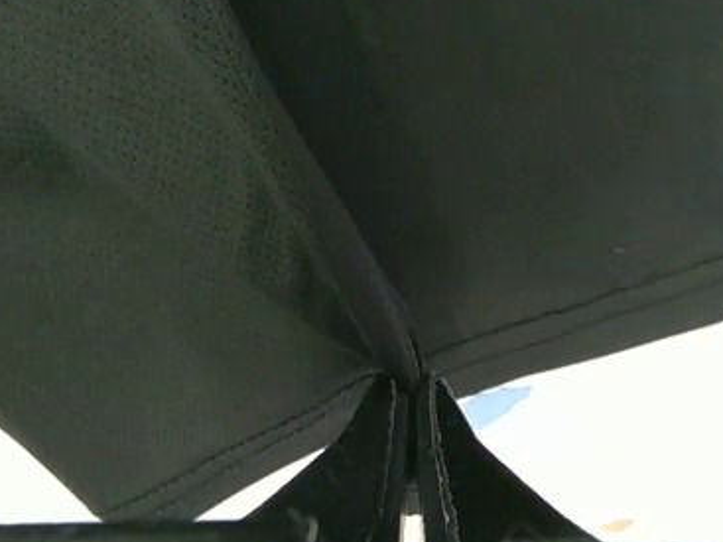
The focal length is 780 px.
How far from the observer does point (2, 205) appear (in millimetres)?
149

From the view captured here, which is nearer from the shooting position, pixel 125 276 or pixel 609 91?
pixel 609 91

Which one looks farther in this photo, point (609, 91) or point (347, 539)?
point (609, 91)

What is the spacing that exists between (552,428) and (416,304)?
2.40 inches

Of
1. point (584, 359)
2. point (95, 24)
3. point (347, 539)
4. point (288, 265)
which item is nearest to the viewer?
point (347, 539)

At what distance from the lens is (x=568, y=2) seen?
0.422 ft

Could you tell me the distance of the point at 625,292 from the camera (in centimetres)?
16.7

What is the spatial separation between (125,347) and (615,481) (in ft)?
0.457

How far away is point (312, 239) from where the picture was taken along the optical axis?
15.3 centimetres

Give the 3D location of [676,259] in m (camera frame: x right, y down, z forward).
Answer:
(0.068, -0.003, 0.162)

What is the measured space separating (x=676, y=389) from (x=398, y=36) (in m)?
0.119

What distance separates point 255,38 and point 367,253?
4.8 cm

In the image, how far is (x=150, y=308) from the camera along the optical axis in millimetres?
163

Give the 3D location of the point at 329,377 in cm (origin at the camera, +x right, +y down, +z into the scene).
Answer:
(-0.7, 2.4, 17.2)

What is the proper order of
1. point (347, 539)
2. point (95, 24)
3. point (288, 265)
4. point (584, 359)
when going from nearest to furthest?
point (347, 539) < point (95, 24) < point (288, 265) < point (584, 359)

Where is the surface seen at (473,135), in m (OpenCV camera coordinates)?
(0.021, -0.025, 0.143)

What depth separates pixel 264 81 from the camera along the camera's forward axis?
137mm

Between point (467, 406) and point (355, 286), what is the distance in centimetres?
5.3

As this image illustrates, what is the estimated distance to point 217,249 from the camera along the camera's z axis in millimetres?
153

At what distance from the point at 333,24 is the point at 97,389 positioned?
9.7cm

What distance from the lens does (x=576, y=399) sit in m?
0.193

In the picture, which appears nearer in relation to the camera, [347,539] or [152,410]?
[347,539]

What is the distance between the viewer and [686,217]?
155 millimetres
